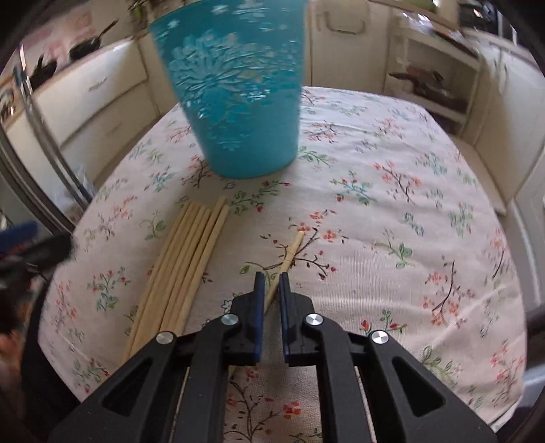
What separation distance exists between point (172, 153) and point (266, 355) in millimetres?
246

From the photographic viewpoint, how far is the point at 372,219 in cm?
15.2

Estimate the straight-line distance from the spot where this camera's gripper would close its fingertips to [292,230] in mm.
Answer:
45

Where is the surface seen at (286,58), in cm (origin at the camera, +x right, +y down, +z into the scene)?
(1.0, -11.6, 10.8)

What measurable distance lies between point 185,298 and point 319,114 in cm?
27.5

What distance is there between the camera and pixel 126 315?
4.69 inches

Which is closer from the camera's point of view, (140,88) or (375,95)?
(375,95)

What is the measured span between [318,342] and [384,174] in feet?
0.569

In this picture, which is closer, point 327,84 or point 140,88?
point 327,84

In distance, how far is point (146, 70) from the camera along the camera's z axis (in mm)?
914

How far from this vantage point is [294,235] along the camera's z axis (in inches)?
5.94

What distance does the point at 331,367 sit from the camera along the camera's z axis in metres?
0.052

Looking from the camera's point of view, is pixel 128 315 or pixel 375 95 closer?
pixel 128 315

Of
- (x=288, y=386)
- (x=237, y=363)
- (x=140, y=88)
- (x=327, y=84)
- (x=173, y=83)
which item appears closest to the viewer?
(x=237, y=363)

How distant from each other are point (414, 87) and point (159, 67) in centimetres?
141.0

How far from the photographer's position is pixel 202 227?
160mm

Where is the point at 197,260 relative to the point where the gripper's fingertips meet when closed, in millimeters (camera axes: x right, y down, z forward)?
(-55, -14, 14)

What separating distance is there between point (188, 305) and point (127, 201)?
148mm

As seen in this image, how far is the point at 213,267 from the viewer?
0.141 m

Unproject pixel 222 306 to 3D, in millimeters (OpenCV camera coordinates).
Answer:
(-31, 49, 124)

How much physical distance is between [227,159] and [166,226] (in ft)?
0.258

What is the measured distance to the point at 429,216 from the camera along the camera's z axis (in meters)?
0.147

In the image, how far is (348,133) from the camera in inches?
8.87

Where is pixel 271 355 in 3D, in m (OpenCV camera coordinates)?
(-0.001, 0.072, 0.103)

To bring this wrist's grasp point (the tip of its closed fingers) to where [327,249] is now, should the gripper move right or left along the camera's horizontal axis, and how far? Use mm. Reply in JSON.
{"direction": "right", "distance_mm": 37}

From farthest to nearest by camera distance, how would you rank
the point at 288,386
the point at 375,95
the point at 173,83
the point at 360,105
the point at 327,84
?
the point at 327,84, the point at 375,95, the point at 360,105, the point at 173,83, the point at 288,386

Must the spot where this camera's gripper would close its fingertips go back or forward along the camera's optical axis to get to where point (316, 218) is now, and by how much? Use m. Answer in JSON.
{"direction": "forward", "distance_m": 0.029}
